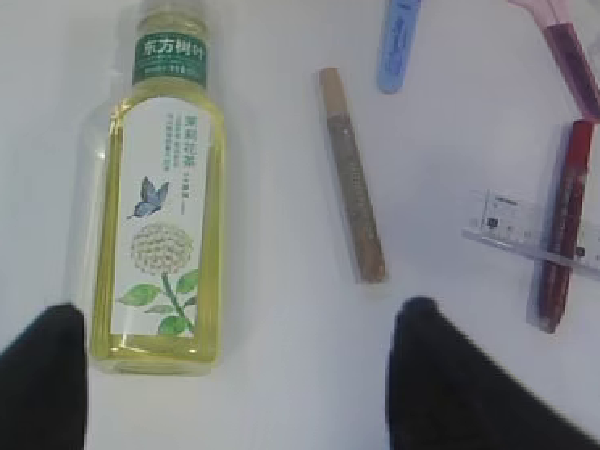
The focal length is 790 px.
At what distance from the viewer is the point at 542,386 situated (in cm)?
44.2

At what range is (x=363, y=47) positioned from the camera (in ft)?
1.596

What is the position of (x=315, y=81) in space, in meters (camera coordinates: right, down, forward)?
(0.009, -0.086, 0.473)

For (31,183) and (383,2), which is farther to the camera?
(383,2)

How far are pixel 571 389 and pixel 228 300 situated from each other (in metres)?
0.186

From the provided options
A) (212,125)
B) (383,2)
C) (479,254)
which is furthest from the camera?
(383,2)

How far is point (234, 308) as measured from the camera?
42.2cm

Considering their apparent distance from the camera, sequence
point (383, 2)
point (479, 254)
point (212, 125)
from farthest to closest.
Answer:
point (383, 2) → point (479, 254) → point (212, 125)

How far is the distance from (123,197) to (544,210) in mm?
245

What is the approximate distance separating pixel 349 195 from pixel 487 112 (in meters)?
0.109

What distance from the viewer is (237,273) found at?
0.428 m

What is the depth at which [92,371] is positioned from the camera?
0.400 m

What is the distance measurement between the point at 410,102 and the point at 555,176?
0.307 ft

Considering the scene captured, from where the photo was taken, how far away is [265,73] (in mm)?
468

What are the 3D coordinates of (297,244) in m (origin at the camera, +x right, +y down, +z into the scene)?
(-0.001, 0.010, 0.439)

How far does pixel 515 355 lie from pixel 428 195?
96mm

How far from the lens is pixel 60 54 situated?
447 millimetres

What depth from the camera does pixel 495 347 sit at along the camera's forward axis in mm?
443

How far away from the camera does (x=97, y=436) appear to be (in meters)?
0.391

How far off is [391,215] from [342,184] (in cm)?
3.2

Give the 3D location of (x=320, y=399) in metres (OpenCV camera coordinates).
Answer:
(0.010, 0.088, 0.417)

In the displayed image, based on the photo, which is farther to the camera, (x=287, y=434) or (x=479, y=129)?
(x=479, y=129)

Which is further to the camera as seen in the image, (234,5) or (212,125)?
(234,5)
